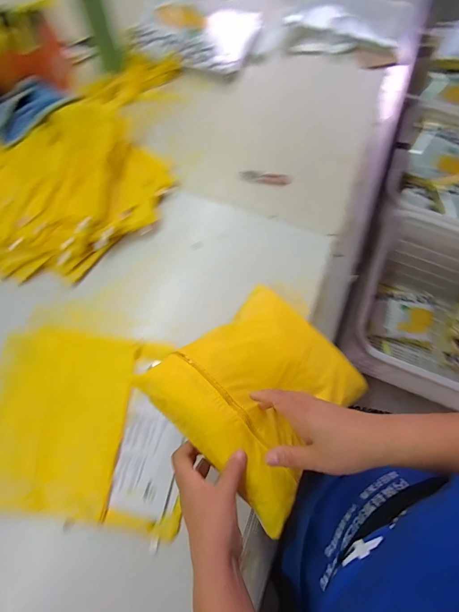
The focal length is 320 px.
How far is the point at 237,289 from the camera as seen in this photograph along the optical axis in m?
0.617

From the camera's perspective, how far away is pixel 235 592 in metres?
0.300

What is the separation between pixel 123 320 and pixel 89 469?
242 mm

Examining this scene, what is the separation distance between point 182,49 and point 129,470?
941 millimetres

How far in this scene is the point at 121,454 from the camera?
48.1 centimetres

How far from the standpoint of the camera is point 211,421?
37.3cm

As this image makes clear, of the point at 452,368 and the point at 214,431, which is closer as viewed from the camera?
the point at 214,431

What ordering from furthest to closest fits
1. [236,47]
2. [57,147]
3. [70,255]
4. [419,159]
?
1. [419,159]
2. [236,47]
3. [57,147]
4. [70,255]

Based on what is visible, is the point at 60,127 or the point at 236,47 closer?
the point at 60,127

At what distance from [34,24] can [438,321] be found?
5.793 ft

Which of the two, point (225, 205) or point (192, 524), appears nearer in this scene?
point (192, 524)

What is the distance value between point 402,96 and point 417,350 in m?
1.072

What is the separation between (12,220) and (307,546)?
2.356ft

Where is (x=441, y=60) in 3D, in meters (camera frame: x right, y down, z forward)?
(0.932, -1.079, 1.400)

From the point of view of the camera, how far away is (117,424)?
0.524m

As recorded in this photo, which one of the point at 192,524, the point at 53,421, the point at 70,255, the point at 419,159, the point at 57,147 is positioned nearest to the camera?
the point at 192,524

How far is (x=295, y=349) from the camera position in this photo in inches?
18.78

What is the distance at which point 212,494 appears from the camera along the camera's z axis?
334 millimetres

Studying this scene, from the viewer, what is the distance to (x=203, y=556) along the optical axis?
30.9cm

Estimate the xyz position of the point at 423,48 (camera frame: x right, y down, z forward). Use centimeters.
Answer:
(85.0, -112.5, 139.4)

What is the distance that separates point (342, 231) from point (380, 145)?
0.928 ft

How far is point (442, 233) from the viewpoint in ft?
4.147

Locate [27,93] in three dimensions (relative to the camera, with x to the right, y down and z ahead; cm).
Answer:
(-44.2, -46.4, 69.7)
